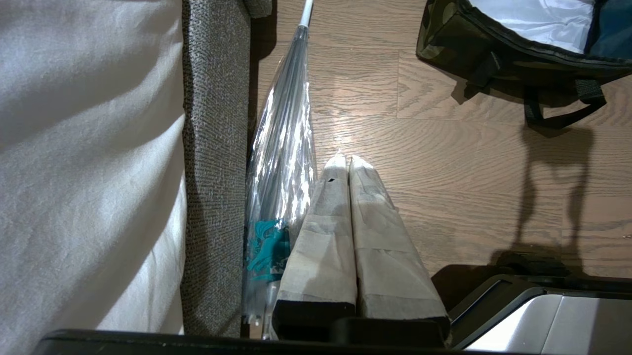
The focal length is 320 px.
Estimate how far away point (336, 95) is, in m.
0.61
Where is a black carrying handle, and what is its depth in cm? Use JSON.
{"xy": [591, 96], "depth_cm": 45.7}
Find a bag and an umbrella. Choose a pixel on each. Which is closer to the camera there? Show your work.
Bag: at (510, 54), depth ≈ 45.9 cm
Umbrella: at (282, 175), depth ≈ 55.1 cm
Compare the depths: 45.9 < 55.1
Closer to the camera: bag
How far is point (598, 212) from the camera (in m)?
0.59
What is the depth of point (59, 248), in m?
0.15
